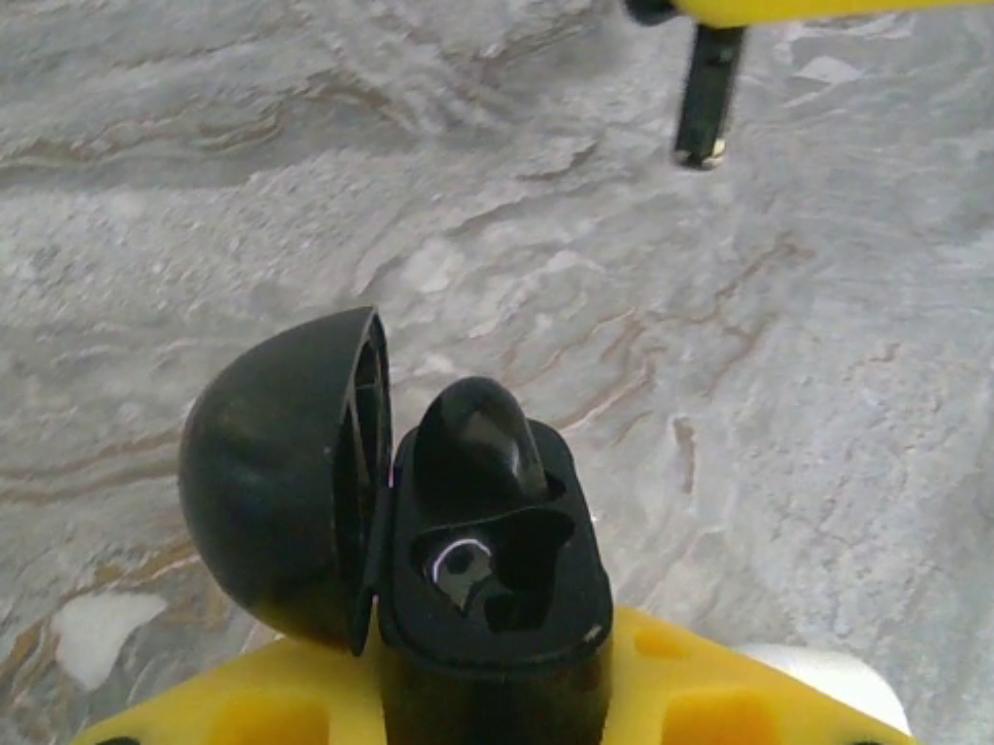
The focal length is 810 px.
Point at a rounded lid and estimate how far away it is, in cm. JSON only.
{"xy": [285, 468], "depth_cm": 6.7}
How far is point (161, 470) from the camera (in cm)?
19.1
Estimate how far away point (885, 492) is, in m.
0.23
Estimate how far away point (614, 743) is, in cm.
6.5
